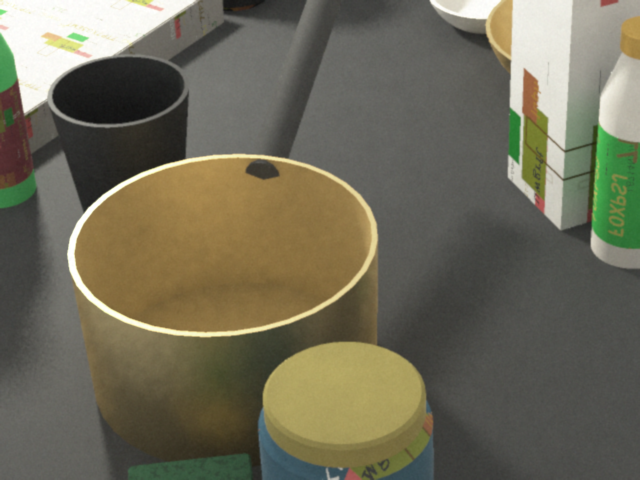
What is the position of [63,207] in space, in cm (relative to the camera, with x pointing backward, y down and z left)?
(-110.8, -2.2, 17.2)

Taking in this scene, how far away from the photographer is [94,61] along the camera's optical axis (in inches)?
41.85

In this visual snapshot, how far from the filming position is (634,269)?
3.365ft

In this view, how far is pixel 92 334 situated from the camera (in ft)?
2.92

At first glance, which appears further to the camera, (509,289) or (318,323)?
(509,289)

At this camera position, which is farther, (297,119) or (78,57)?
(78,57)

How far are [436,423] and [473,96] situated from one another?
353 millimetres

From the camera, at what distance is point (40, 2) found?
4.200 ft

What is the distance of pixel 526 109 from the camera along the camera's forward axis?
1059 millimetres

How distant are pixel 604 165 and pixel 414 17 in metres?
0.35

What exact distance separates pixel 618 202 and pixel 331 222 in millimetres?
178

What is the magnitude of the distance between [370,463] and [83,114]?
396mm

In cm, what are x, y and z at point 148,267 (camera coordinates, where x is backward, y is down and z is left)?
(-99.4, 1.7, 10.3)

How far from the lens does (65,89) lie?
105.2 cm

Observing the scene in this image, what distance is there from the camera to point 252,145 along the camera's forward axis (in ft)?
3.81

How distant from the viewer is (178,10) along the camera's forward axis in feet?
4.13

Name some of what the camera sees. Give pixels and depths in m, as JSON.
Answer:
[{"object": "pot", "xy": [222, 277], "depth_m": 1.022}, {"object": "jar", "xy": [346, 417], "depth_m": 0.777}]

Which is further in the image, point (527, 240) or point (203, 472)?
point (527, 240)
